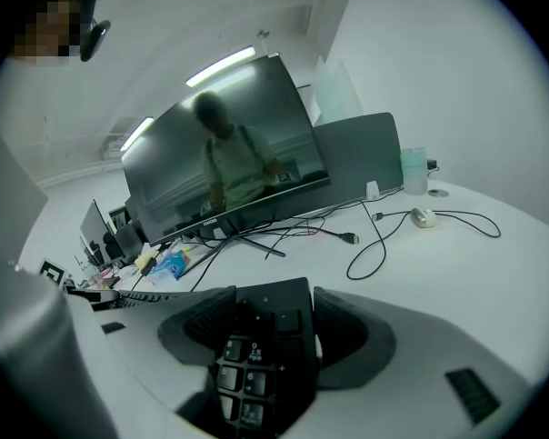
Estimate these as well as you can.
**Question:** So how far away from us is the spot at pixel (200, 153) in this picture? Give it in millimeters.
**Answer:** 287

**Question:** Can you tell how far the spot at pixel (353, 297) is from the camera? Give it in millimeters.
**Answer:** 68

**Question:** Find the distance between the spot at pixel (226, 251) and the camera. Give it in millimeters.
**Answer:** 394

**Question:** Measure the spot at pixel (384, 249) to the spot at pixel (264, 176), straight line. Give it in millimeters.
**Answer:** 268

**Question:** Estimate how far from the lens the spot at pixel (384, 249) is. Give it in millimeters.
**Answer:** 190

